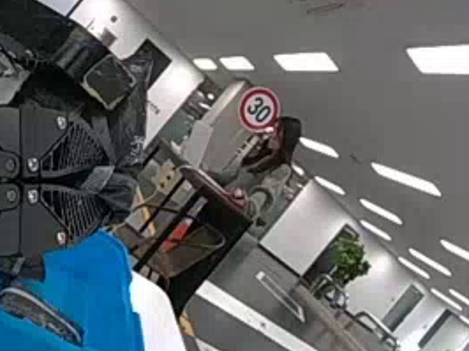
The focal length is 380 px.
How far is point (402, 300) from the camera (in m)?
6.231
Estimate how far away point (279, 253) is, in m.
6.449
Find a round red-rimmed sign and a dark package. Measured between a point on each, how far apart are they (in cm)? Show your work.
Round red-rimmed sign: pixel (258, 108), depth ≈ 384.4 cm
Dark package: pixel (41, 313), depth ≈ 43.3 cm
Gap in the image plane ≈ 100.1 cm
Depth gap = 384.4 − 43.3 = 341.1 cm
Distance = √(gap in the image plane² + depth gap²) = √(100.1² + 341.1²) = 355.5 cm
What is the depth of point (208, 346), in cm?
277.8
